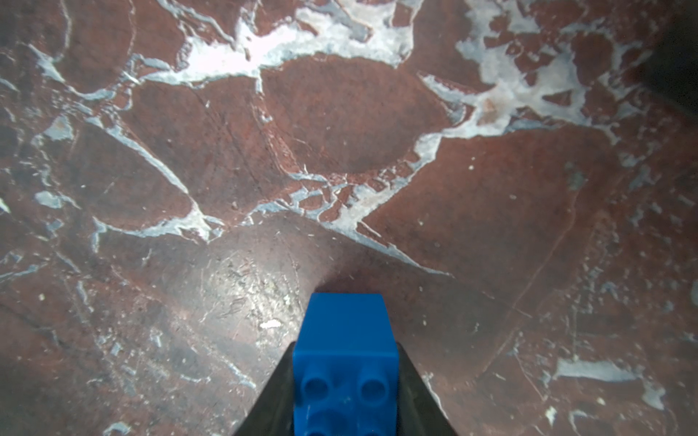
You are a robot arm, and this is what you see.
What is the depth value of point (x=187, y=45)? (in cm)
10.2 cm
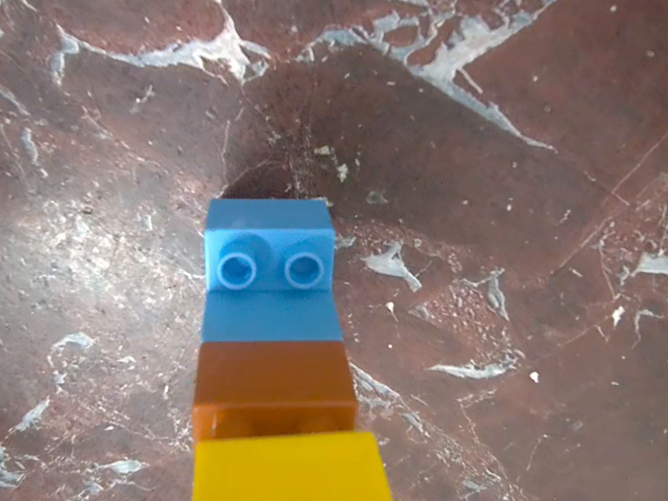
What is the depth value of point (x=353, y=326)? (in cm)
21.1 cm
